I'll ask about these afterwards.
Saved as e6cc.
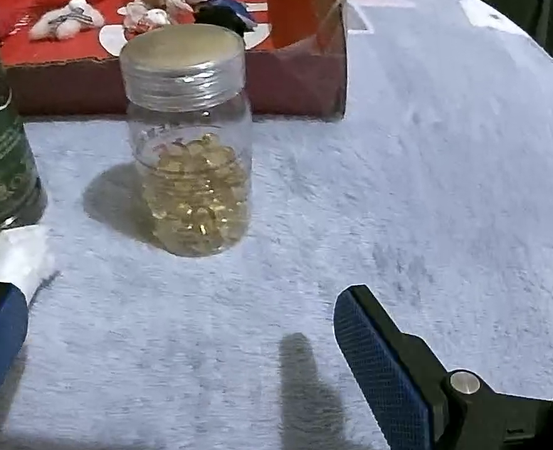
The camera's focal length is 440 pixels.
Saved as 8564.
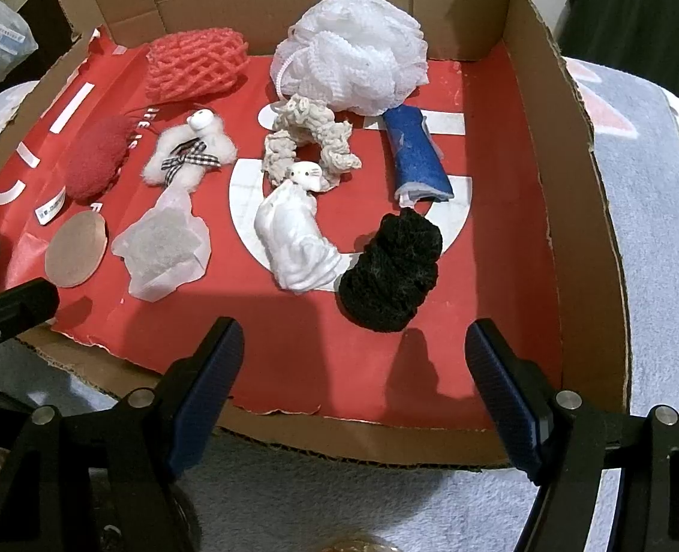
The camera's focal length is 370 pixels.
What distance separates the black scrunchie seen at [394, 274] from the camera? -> 14.3cm
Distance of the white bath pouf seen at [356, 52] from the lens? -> 17.3cm
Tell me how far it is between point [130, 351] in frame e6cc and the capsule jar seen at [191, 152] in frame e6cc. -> 6.9cm
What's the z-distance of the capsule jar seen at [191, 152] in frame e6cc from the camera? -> 13.6cm
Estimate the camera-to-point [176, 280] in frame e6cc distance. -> 15.8cm
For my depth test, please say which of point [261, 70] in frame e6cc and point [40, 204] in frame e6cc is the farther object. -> Point [261, 70] in frame e6cc
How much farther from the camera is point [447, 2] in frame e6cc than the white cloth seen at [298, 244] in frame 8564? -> 23.4cm
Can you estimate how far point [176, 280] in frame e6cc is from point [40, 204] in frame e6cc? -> 7.4cm
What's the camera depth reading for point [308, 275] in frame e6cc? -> 16.3cm
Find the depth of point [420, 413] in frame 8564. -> 14.4cm
